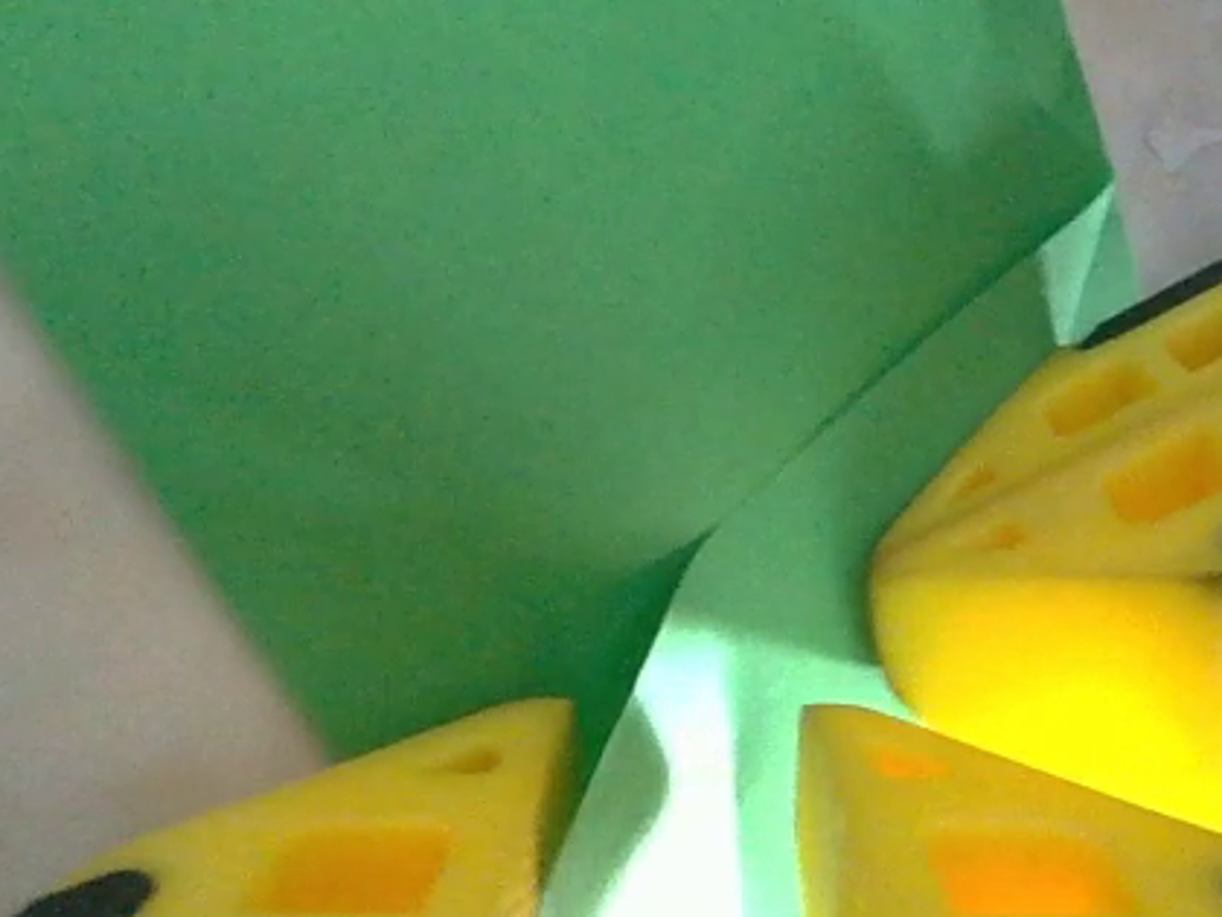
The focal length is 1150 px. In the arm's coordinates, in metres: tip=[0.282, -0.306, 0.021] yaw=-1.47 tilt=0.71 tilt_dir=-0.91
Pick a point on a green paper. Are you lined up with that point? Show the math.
Green paper: at (478, 68)
Where the gripper would land if it went straight down: (641, 731)
Offset right in the image ~ -0.016 m
Offset up in the image ~ 0.055 m
Image right, in the arm's axes = (cos(yaw), sin(yaw)) = (cos(-1.47), sin(-1.47)) = (0.101, -0.995)
Image up, in the arm's axes = (-sin(yaw), cos(yaw)) = (0.995, 0.101)
Move = offset right * image right + offset up * image up = -0.016 * (0.101, -0.995) + 0.055 * (0.995, 0.101) = (0.053, 0.021) m
Goal = tip + move = (0.282, -0.306) + (0.053, 0.021) = (0.335, -0.285) m
Distance to move = sqrt(0.053**2 + 0.021**2) = 0.057 m
Lined up (within 0.02 m)? 0.057 >= 0.02, so no
